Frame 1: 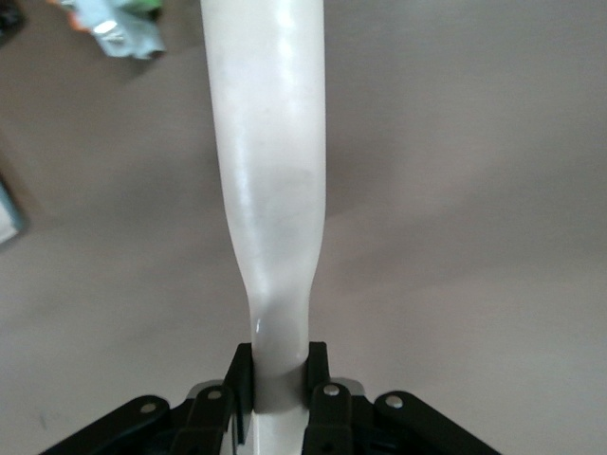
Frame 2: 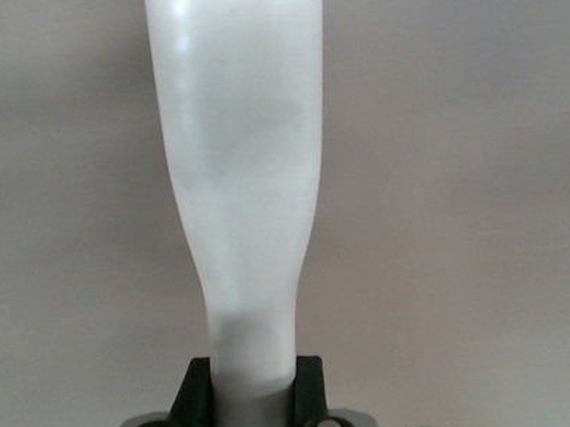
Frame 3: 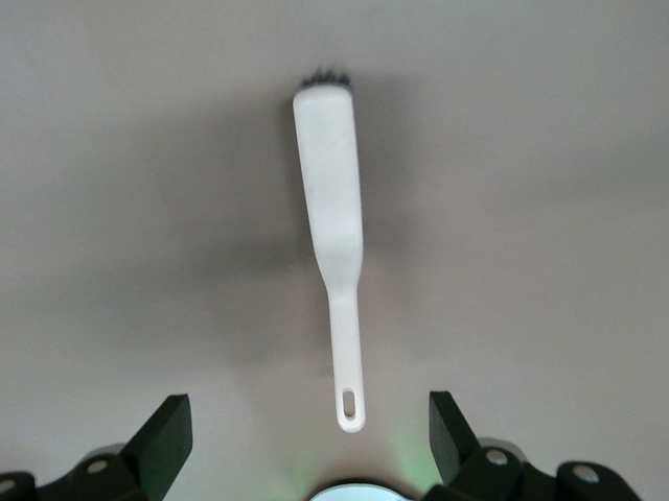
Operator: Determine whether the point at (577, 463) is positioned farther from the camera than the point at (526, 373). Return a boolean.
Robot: False
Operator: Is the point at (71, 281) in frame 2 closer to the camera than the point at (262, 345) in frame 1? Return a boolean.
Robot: False
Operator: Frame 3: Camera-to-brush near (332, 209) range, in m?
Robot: 0.296 m.
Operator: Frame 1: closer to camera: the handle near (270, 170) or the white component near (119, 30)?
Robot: The handle.
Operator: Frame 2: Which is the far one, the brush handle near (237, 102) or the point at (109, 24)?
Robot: The point at (109, 24).
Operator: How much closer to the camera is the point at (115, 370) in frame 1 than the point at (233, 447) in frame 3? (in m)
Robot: 0.247 m.
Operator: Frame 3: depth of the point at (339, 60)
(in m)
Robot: 0.288 m.
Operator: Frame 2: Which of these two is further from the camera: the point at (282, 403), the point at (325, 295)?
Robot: The point at (325, 295).
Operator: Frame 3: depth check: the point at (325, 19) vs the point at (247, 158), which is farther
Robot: The point at (247, 158).
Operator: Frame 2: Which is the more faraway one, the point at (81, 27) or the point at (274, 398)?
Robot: The point at (81, 27).
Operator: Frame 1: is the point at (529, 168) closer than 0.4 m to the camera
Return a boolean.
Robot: True
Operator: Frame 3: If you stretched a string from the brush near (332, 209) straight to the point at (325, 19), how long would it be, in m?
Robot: 0.130 m.
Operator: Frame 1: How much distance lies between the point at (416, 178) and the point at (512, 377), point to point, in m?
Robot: 0.152 m.
